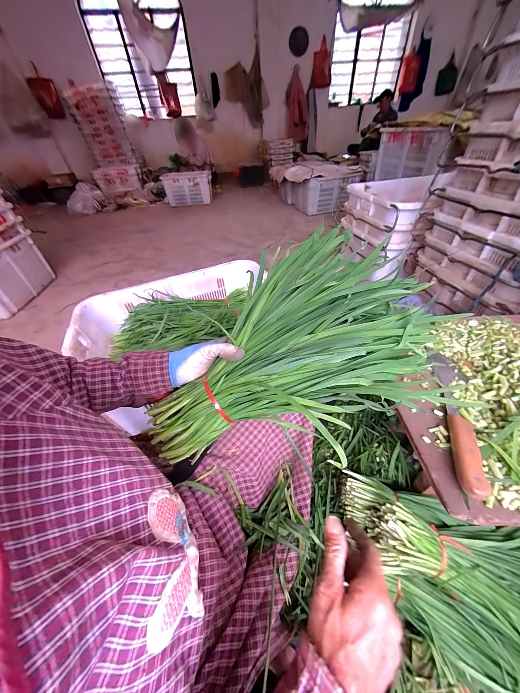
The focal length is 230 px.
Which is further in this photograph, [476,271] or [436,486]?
[476,271]

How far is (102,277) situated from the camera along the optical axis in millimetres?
1536

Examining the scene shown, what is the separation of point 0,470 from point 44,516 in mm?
43

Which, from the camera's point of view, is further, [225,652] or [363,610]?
[225,652]

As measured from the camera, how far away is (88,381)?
33.7cm

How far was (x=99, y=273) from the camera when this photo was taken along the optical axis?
1548 mm

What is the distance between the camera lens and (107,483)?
19.8 centimetres

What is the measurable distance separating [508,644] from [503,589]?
7.8 cm

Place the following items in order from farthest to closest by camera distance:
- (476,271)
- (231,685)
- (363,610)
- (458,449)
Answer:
(476,271)
(458,449)
(231,685)
(363,610)

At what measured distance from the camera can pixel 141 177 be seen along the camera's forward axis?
7.239 ft

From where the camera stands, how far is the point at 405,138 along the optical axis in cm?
160.4

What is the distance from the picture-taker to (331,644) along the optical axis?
0.560ft

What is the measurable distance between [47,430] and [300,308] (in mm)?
309

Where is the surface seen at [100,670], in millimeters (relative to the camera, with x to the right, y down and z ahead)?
(-106, 215, 151)

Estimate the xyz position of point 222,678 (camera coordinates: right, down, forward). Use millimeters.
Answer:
(-41, 355, 243)

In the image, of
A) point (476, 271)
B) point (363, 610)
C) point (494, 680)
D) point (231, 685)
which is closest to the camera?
point (363, 610)

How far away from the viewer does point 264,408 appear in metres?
0.330

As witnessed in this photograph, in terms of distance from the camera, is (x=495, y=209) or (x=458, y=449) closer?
(x=458, y=449)

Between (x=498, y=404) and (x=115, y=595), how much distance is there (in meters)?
0.542

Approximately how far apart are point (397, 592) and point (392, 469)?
24.3 cm

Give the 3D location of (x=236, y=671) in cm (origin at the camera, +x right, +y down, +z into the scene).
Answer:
(-2.7, 37.3, 26.1)

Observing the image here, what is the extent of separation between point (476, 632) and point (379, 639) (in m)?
0.456

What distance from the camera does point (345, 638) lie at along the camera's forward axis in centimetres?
17.3
